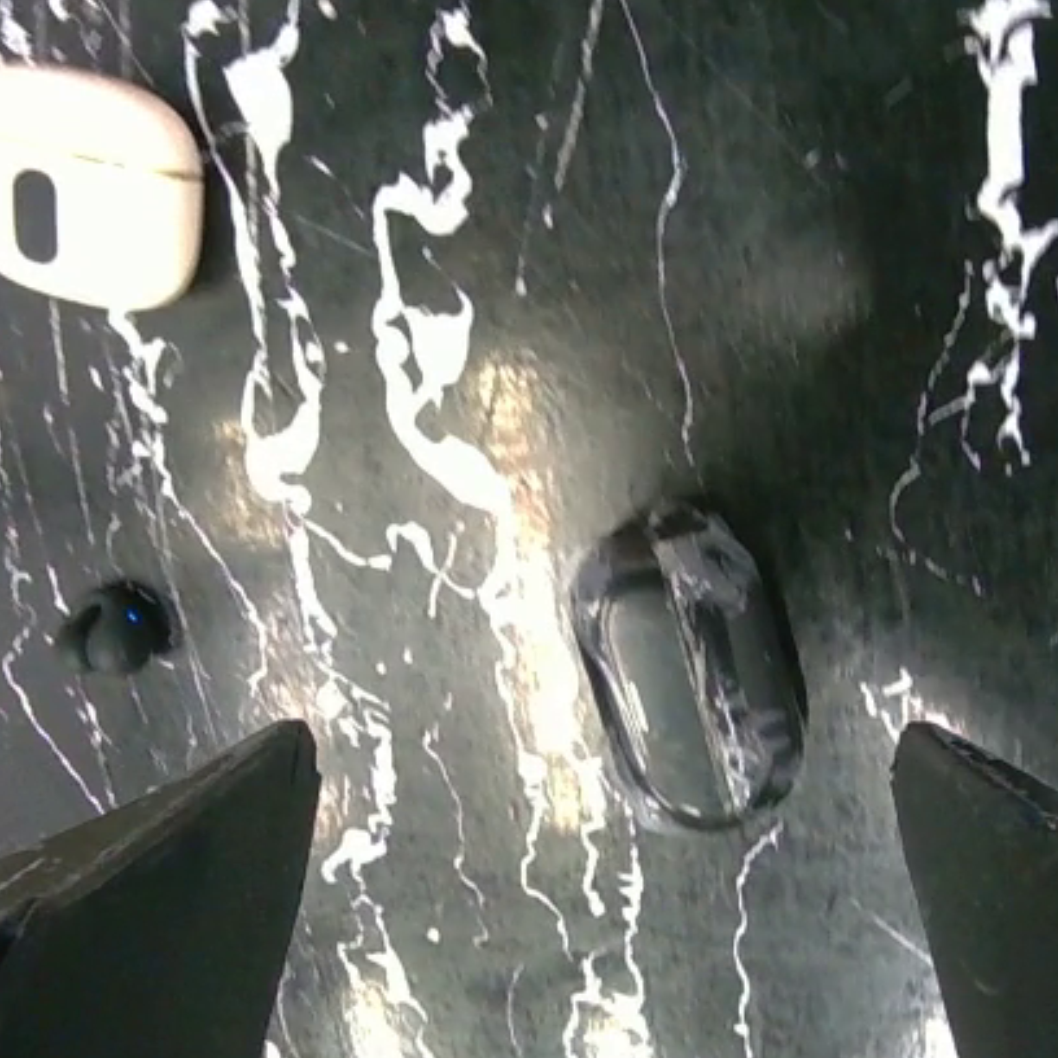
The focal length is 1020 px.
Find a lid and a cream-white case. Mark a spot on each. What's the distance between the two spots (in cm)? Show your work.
Lid: pixel (76, 112), depth ≈ 19.7 cm
Cream-white case: pixel (117, 156), depth ≈ 19.8 cm
Gap in the image plane ≈ 1.1 cm
Depth gap = 19.8 - 19.7 = 0.1 cm
Straight-line distance = √(gap in the image plane² + depth gap²) = √(1.1² + 0.1²) = 1.1 cm
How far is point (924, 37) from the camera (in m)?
0.174
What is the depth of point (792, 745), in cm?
20.1
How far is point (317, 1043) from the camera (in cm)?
28.9
